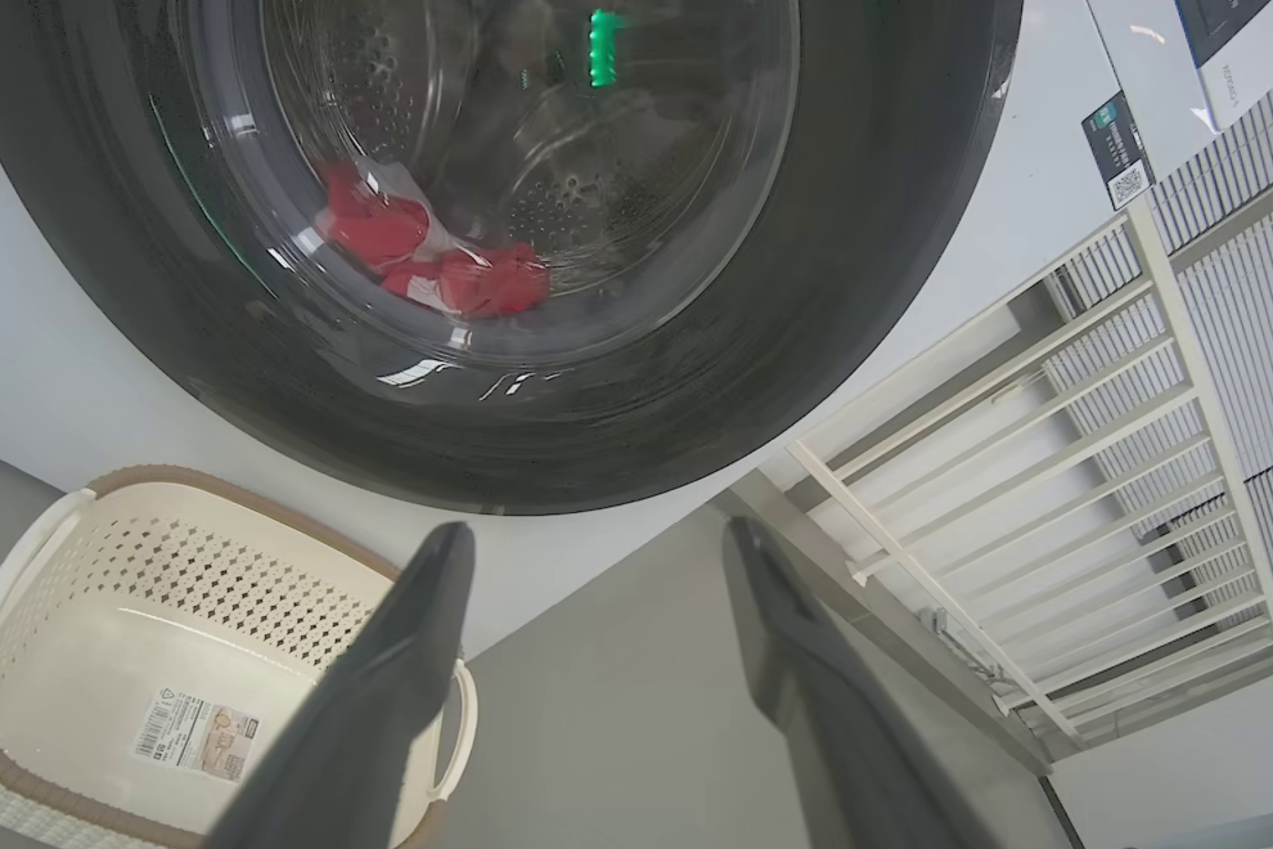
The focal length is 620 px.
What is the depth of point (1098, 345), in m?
1.415
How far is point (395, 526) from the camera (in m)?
0.518
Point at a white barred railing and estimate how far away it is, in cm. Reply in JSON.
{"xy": [1058, 501], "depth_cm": 170.1}
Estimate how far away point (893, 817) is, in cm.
5.5
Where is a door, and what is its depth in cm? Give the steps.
Position in the image: (867, 309)
Edge pixels: (55, 251), (944, 251)
Size in the image = 944 - 55 = 889 px
Actual size ≈ 47.4 cm
Depth = focal length * actual size / size in the image = 620 * 47.4 / 889 = 33.1 cm
